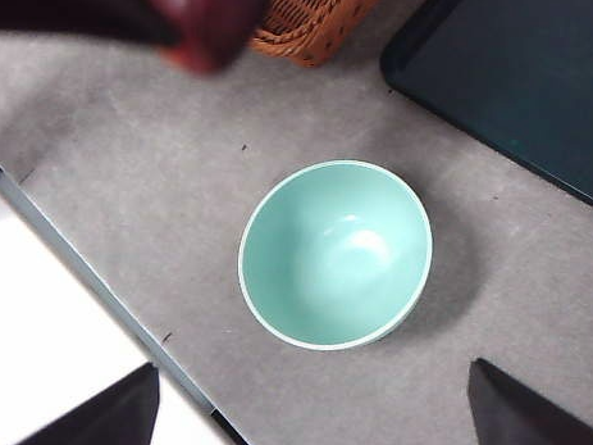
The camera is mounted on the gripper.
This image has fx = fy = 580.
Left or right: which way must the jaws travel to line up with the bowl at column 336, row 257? right
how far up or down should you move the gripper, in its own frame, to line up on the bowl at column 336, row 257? down by 0.082 metres
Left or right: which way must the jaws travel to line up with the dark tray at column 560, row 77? right
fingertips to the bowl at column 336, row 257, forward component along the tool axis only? around 0.262 metres
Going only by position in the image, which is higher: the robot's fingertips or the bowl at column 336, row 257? the bowl at column 336, row 257
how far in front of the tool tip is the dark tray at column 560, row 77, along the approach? around 0.305 metres
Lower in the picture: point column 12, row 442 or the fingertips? point column 12, row 442
